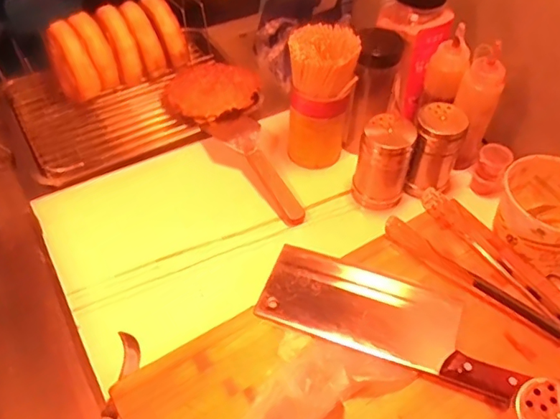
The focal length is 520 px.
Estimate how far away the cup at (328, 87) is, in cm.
66.2
